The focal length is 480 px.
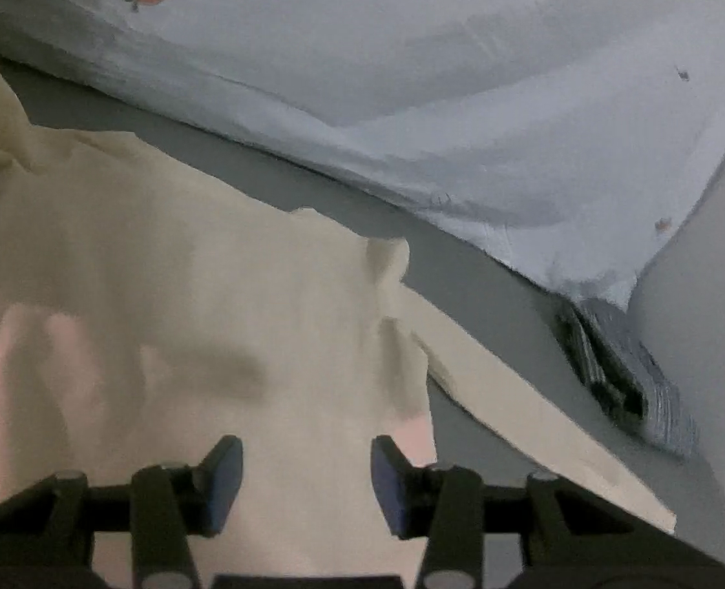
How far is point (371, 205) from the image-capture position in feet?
2.136

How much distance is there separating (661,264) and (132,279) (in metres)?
0.933

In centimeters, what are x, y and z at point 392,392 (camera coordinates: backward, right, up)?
(-35.0, 2.3, -7.2)

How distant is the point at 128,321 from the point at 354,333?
17.8 centimetres

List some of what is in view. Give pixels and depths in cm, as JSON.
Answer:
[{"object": "carrot-print bedding", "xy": [366, 73], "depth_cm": 51.7}, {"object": "cream garment", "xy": [147, 293], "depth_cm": 29.2}, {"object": "folded striped cloth", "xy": [624, 371], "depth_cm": 55.4}]

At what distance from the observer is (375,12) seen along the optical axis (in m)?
0.468

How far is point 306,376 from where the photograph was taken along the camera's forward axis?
1.034 ft

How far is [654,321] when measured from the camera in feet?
2.695

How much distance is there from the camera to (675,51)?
548 millimetres

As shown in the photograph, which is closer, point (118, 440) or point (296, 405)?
point (118, 440)

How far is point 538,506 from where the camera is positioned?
78mm

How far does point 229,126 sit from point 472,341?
374mm

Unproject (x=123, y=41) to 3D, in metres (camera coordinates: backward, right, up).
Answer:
(-0.439, -0.260, 0.294)

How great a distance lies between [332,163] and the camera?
0.597 metres

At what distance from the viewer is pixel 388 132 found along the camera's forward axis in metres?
0.577

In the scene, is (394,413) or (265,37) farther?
(265,37)

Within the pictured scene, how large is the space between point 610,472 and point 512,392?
148mm

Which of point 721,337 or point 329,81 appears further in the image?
point 721,337
